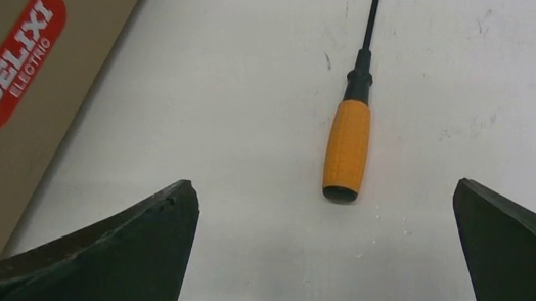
(1) In a horizontally flipped copy of this photo, is the screwdriver at (350, 131) to the left or right of the red oval label at (6, 78)? Format: JSON
Solution: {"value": "left"}
(2) If the robot shifts sideways to the camera's right, does it go toward or away from the screwdriver at (350, 131)? Format: JSON
Solution: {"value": "toward"}
(3) To tap the red oval label at (6, 78) on the edge nearest to the gripper, which edge should the gripper aim for, left or right as seen by the camera? Format: JSON
Solution: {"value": "right"}
